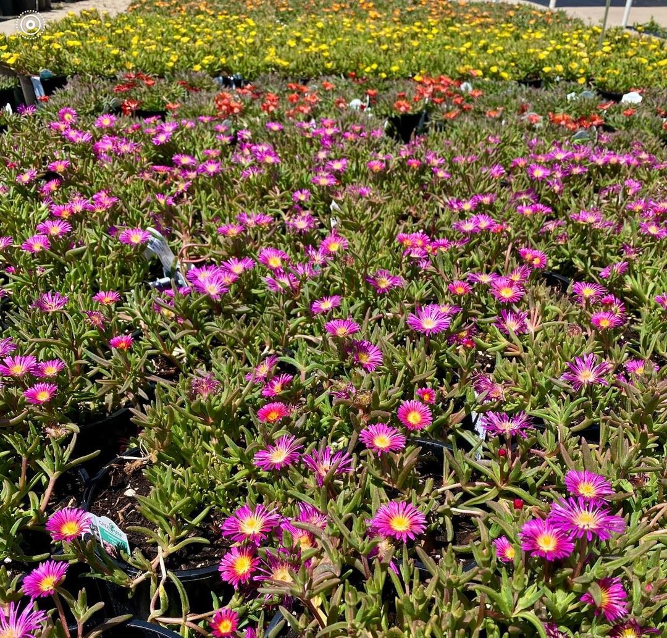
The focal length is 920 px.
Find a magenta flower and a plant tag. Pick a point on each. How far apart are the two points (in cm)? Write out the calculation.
Magenta flower: pixel (585, 519), depth ≈ 61.7 cm
Plant tag: pixel (163, 255), depth ≈ 99.1 cm
Gap in the image plane ≈ 40.7 cm
Depth gap = 99.1 - 61.7 = 37.4 cm
Distance = √(gap in the image plane² + depth gap²) = √(40.7² + 37.4²) = 55.3 cm
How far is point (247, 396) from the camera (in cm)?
78.8
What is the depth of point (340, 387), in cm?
78.2
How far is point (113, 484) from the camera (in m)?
0.795
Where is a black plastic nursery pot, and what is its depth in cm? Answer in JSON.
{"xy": [142, 594], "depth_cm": 69.6}
